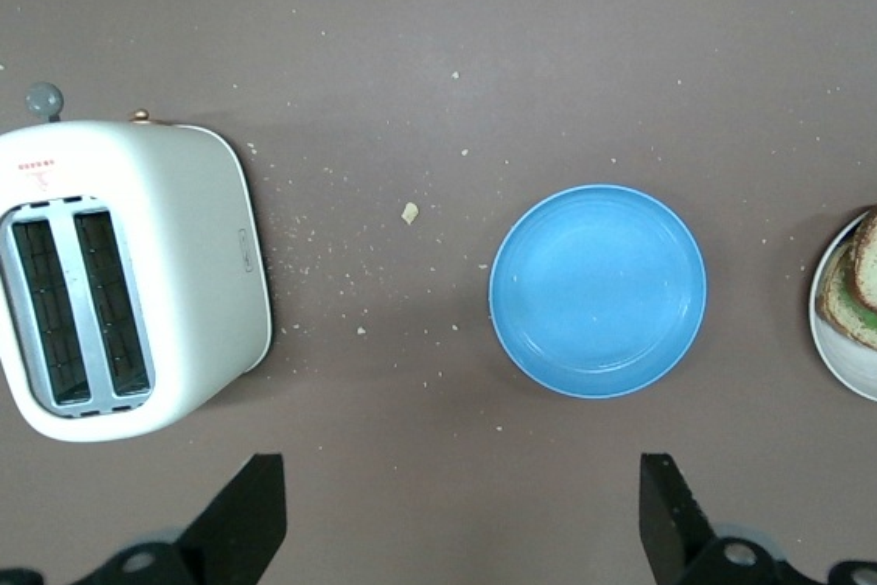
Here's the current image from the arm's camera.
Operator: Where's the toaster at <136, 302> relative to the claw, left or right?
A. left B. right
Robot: A
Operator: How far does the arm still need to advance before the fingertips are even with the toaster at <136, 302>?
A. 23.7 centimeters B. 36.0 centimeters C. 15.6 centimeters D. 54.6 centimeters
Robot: A
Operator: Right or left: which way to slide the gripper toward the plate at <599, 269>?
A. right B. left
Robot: A
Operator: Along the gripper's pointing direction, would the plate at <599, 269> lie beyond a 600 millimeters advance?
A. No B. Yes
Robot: A
